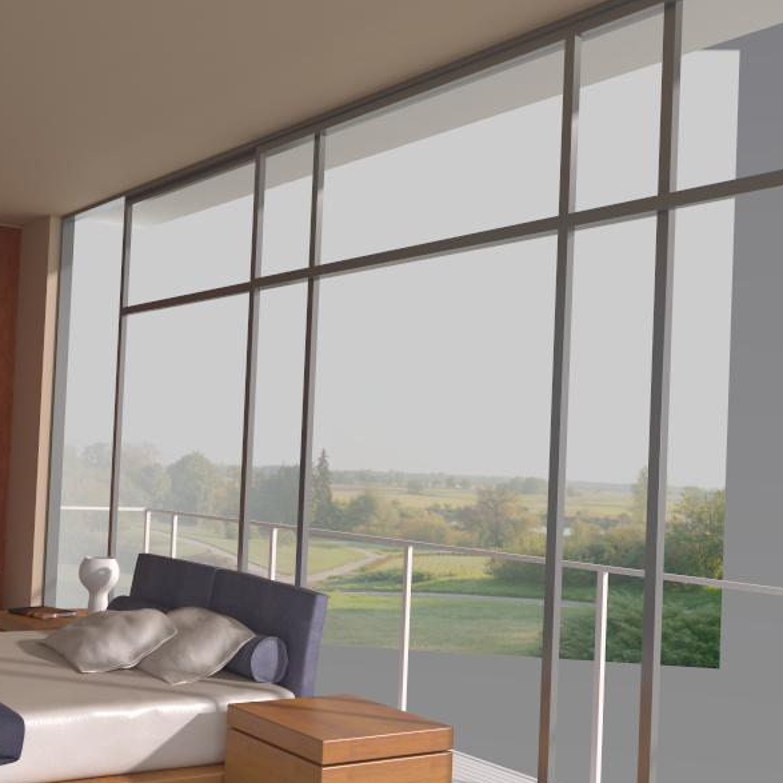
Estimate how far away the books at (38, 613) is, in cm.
657.2
